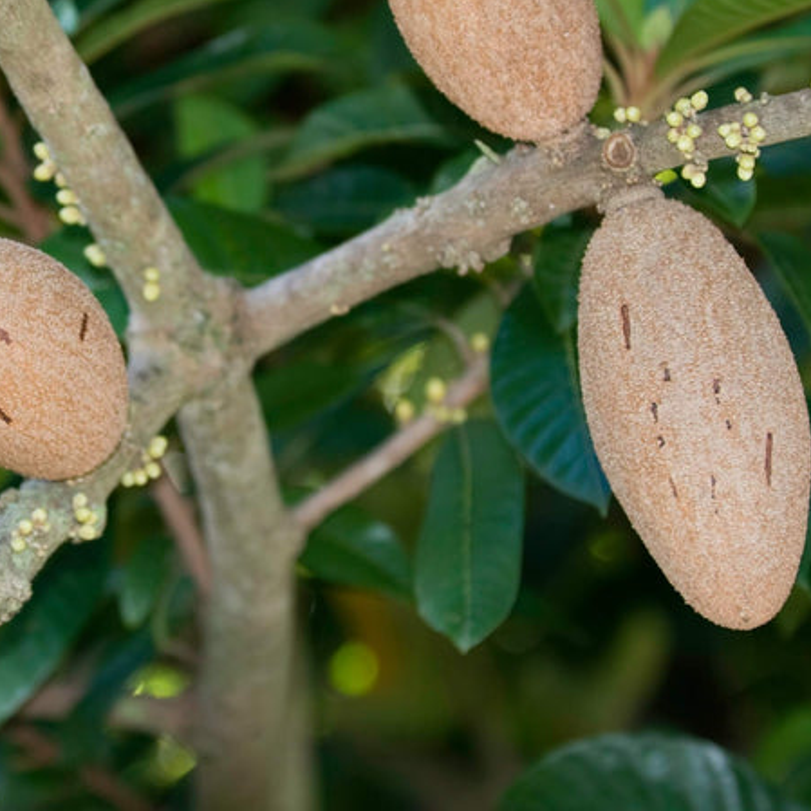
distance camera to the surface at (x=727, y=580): 717 mm
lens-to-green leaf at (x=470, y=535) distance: 1020 mm
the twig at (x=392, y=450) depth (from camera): 1033 mm
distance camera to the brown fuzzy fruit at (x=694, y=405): 716 mm
